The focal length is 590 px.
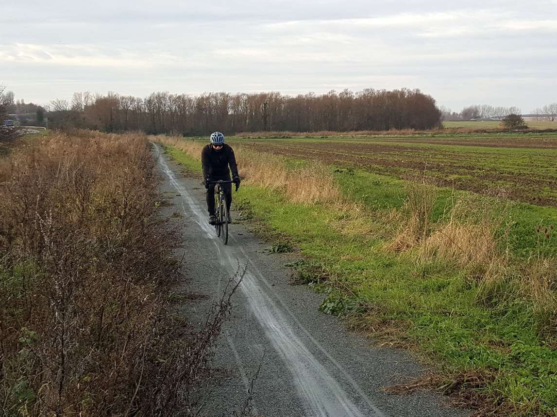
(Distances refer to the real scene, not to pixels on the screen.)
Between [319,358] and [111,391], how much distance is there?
2.83 meters

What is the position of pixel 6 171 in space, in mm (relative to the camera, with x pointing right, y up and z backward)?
(-7189, 986, -15875)

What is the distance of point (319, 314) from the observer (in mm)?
7307

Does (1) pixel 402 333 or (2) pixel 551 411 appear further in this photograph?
(1) pixel 402 333

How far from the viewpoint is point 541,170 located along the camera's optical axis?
2864 centimetres

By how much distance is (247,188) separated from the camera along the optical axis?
21.1 m

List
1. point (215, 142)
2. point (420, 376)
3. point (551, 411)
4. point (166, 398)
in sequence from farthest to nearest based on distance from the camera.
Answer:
point (215, 142)
point (420, 376)
point (551, 411)
point (166, 398)

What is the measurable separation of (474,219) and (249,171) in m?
15.1

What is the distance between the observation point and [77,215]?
8814 millimetres

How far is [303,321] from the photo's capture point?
7.02m

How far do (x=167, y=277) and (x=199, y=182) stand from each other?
18924mm

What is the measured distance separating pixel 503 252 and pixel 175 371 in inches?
265

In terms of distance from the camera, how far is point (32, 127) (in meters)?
68.4

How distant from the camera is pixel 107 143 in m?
40.9

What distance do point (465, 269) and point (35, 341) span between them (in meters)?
6.17

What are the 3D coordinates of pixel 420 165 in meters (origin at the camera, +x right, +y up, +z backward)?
(8.18, 2.50, -33.54)

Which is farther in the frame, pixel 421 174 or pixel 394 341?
pixel 421 174

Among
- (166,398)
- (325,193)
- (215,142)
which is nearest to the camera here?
(166,398)

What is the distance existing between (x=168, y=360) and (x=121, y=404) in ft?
1.74

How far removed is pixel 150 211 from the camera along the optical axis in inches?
465

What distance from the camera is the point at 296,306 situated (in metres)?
7.63

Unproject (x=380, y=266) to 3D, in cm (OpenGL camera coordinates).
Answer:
(163, -93, -939)

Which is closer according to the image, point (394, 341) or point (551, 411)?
point (551, 411)
